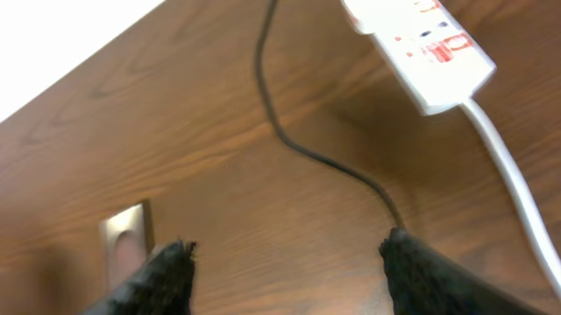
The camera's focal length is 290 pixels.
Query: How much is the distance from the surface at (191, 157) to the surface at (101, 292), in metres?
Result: Best guess: 0.214 m.
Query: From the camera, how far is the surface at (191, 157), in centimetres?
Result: 37.5 cm from the camera.
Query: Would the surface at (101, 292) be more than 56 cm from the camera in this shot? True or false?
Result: false
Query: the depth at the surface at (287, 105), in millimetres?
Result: It's 339 mm away.
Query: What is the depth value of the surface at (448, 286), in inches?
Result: The depth is 2.3 in.
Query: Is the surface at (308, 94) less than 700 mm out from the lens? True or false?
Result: true
